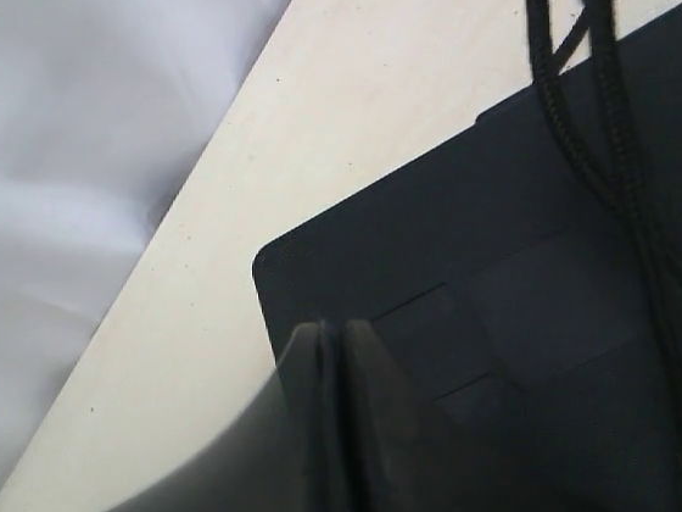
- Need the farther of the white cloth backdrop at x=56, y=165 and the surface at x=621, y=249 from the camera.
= white cloth backdrop at x=56, y=165
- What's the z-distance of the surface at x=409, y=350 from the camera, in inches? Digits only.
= 9
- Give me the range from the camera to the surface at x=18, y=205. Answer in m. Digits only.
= 0.34
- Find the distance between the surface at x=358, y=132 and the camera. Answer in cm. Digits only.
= 36
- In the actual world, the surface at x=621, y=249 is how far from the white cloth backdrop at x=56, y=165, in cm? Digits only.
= 30
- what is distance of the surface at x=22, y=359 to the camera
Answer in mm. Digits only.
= 373
